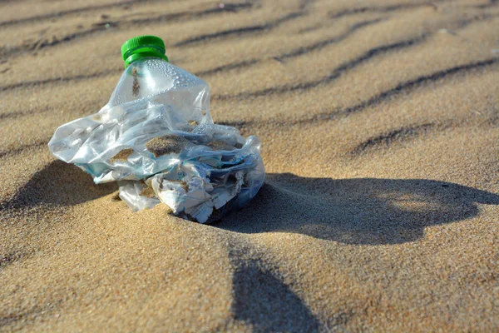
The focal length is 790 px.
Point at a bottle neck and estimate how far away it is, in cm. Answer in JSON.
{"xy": [144, 56], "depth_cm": 55.4}
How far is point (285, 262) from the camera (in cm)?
46.0
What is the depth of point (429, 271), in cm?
46.4
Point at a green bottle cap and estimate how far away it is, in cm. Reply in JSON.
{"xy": [142, 48], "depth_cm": 55.2}
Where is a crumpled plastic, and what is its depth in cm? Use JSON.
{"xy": [165, 147], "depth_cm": 51.7}
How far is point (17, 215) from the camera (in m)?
0.523
